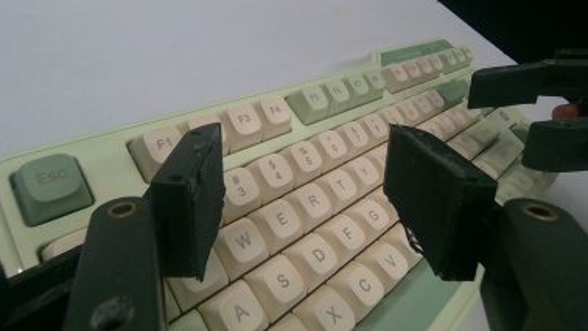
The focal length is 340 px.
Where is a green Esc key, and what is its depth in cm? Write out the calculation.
Pixel: (49, 184)
Edges: (17, 199), (81, 175)
Apparent size = √((81 − 17)² + (199 − 175)²) = 68 px
True size ≈ 2.0 cm
Depth = focal length × true size / apparent size = 340 × 2.0 / 68 = 10.0 cm
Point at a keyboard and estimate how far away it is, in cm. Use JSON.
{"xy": [315, 266], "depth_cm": 12.5}
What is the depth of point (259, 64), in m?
0.245
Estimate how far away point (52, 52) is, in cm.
18.4
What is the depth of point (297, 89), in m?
0.188
